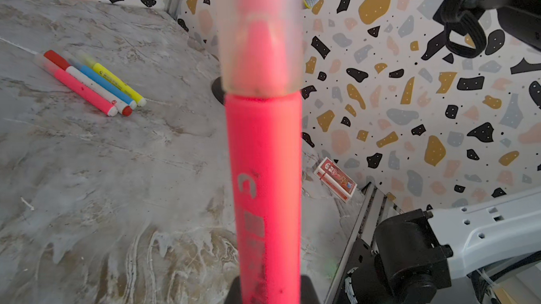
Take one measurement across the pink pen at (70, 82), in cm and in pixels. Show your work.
Actual size ≈ 14.5 cm
Opposite edges: (34, 57), (116, 114)
Size in pixels = sqrt((116 - 34)^2 + (114 - 57)^2) = 100 px
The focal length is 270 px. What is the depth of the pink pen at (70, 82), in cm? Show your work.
Distance from the camera = focal length * actual size / size in pixels = 270 * 14.5 / 100 = 39.1 cm
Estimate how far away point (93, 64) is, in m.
0.433
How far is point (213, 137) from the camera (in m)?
0.484
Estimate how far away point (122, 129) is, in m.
0.390
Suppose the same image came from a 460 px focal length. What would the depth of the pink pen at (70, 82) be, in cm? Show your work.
Distance from the camera = focal length * actual size / size in pixels = 460 * 14.5 / 100 = 66.7 cm
